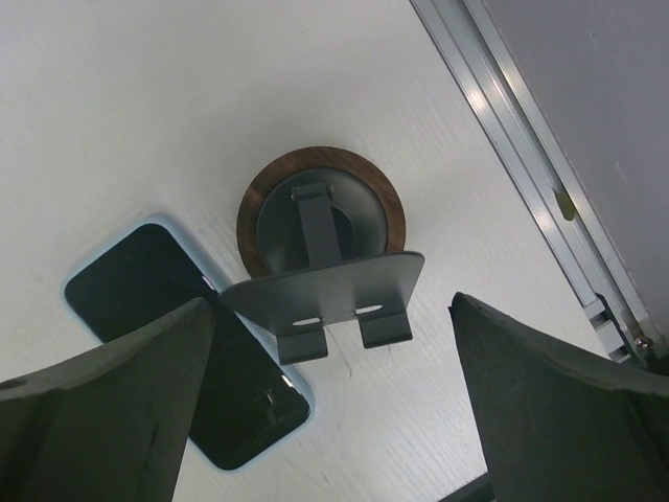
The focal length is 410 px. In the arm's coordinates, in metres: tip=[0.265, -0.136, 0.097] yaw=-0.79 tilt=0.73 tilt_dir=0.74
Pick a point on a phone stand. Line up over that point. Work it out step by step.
Phone stand: at (324, 288)
Going straight down, the gripper lands at: (331, 302)
Offset right in the picture: about -0.003 m
Offset up in the picture: about 0.008 m
Picture right, in the arm's axes = (cos(yaw), sin(yaw)) = (cos(-0.79), sin(-0.79)) = (0.704, -0.710)
Picture up, in the arm's axes = (-sin(yaw), cos(yaw)) = (0.710, 0.704)
Move = offset right * picture right + offset up * picture up = -0.003 * (0.704, -0.710) + 0.008 * (0.710, 0.704) = (0.004, 0.008) m
Goal = tip + move = (0.265, -0.136) + (0.004, 0.008) = (0.269, -0.128) m
Length of the move = sqrt(0.004^2 + 0.008^2) = 0.009 m
Lined up before the move (within 0.02 m)? 0.009 < 0.02, so yes
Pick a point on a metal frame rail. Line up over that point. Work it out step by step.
Metal frame rail: at (533, 178)
Going straight down, the gripper lands at: (331, 302)
Offset right in the picture: about 0.122 m
Offset up in the picture: about 0.049 m
Picture right, in the arm's axes = (cos(yaw), sin(yaw)) = (cos(-0.79), sin(-0.79)) = (0.704, -0.710)
Picture up, in the arm's axes = (-sin(yaw), cos(yaw)) = (0.710, 0.704)
Move = offset right * picture right + offset up * picture up = 0.122 * (0.704, -0.710) + 0.049 * (0.710, 0.704) = (0.121, -0.052) m
Goal = tip + move = (0.265, -0.136) + (0.121, -0.052) = (0.386, -0.188) m
Length of the move = sqrt(0.121^2 + (-0.052)^2) = 0.132 m
Lined up before the move (within 0.02 m)? 0.132 >= 0.02, so no
